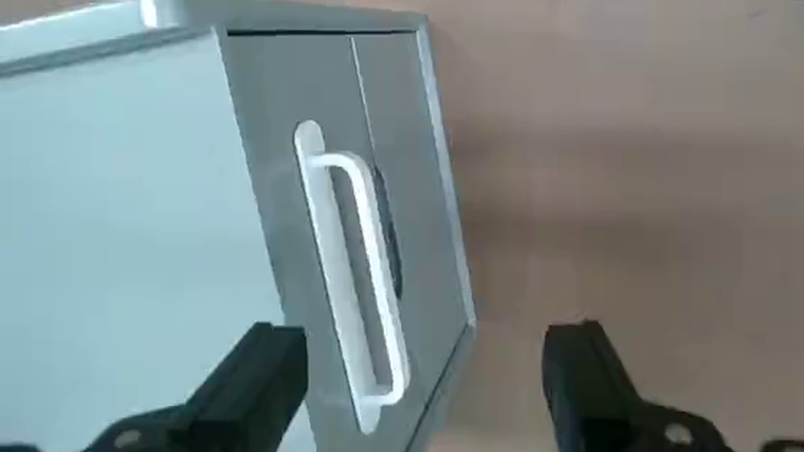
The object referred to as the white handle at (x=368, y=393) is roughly 16.6 centimeters long.
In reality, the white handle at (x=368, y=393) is 4.0 centimeters wide.
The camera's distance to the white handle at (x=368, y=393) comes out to 35.6 centimeters.
